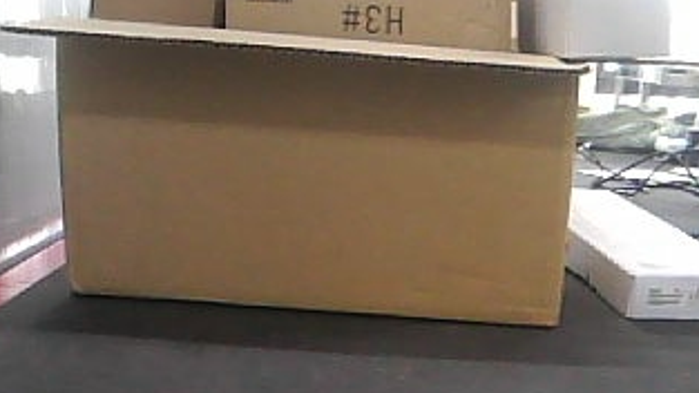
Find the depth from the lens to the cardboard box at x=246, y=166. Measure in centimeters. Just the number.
95.0
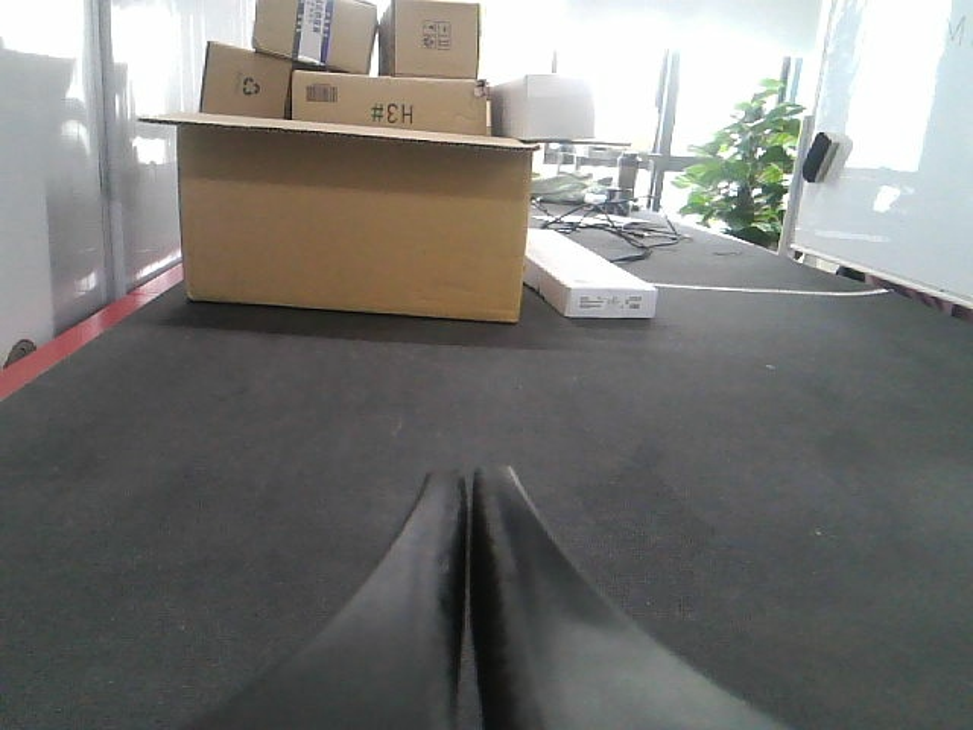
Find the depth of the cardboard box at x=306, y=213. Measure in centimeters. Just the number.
95.1
